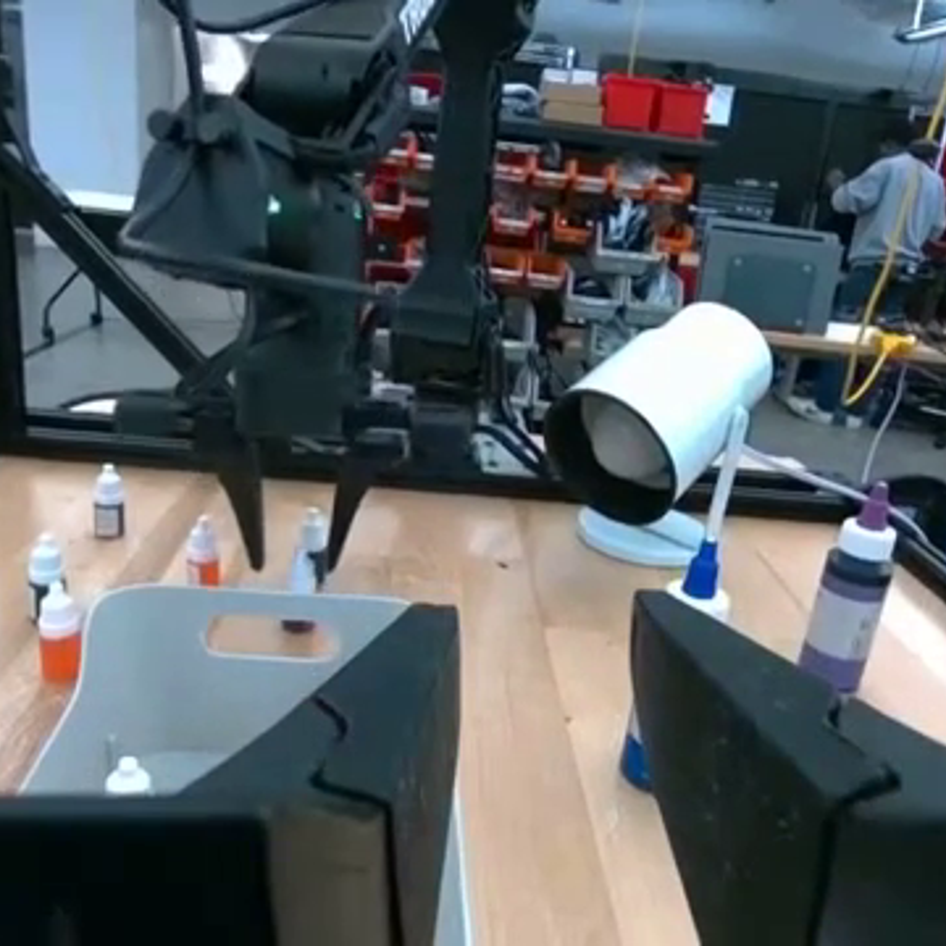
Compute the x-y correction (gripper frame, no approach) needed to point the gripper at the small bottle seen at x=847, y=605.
194 mm to the right, 170 mm down.

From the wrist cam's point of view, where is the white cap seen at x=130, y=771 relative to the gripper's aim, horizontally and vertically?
133 mm to the left, 153 mm down.

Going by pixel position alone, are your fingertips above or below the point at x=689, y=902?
Above.

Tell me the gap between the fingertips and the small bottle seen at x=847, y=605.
Approx. 401 mm.

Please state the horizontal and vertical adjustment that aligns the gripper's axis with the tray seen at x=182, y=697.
132 mm to the left, 161 mm down.

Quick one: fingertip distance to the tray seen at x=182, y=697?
Approx. 297 mm.

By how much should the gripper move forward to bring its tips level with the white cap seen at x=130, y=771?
Approx. 155 mm.

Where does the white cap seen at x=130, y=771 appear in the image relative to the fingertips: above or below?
Below.

